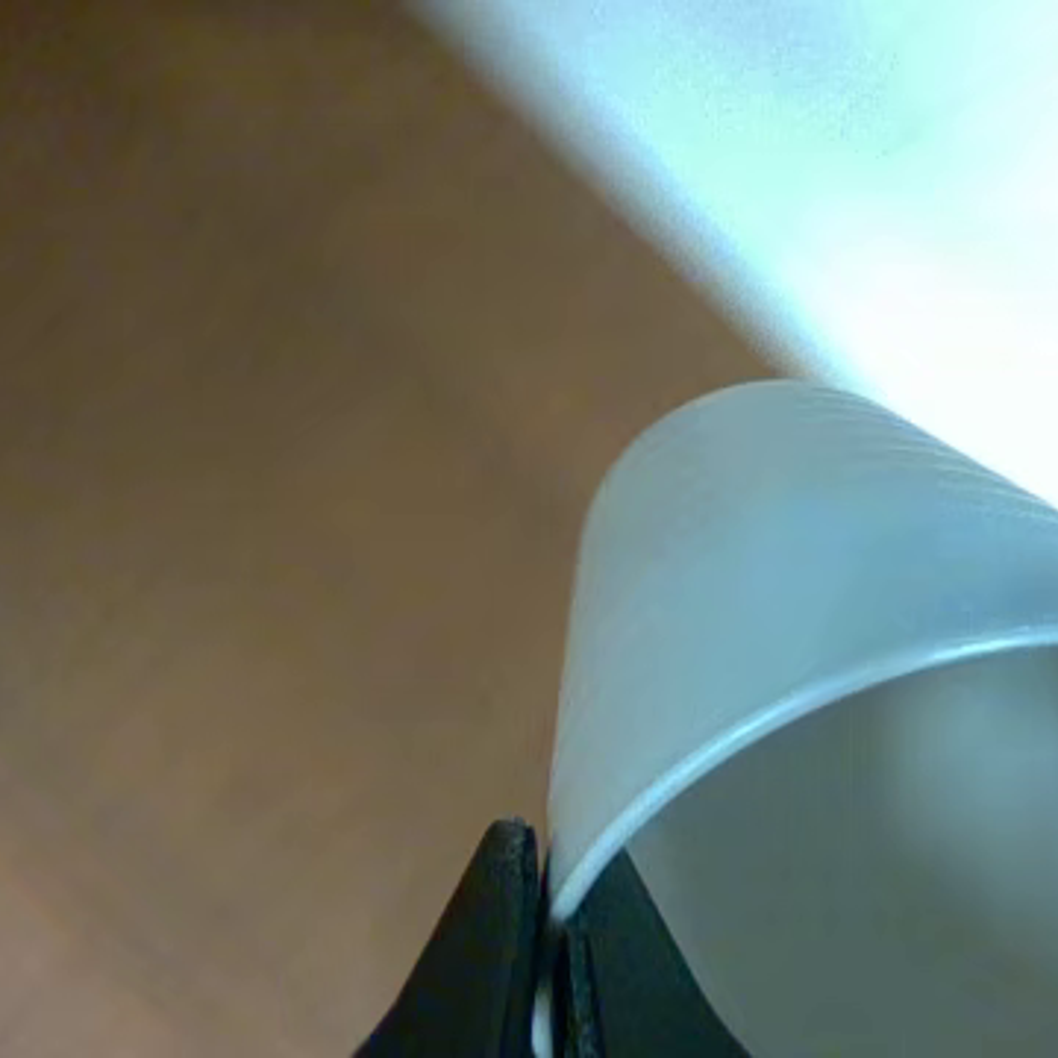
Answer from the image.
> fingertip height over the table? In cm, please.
Roughly 31.1 cm.
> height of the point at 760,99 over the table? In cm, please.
Roughly 10.4 cm.
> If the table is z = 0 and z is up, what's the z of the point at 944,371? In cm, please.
Roughly 7.0 cm.
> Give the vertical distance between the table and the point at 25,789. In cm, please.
Roughly 0.0 cm.
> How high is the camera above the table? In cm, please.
Roughly 40.7 cm.
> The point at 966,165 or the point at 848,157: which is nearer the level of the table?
The point at 848,157.
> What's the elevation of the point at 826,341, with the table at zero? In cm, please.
Roughly 3.0 cm.
